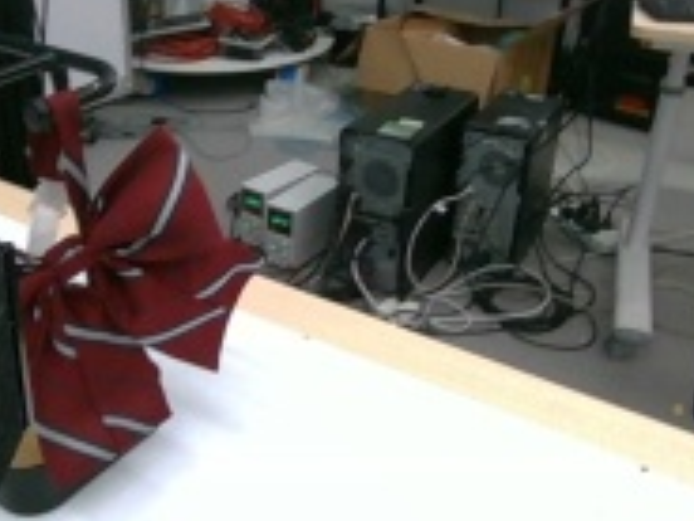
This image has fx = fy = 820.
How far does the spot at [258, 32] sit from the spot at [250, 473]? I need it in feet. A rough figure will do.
Estimated: 9ft.

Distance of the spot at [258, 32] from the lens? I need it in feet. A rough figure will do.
Roughly 10ft.

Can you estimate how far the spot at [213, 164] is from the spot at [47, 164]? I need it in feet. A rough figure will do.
It comes to 7ft.

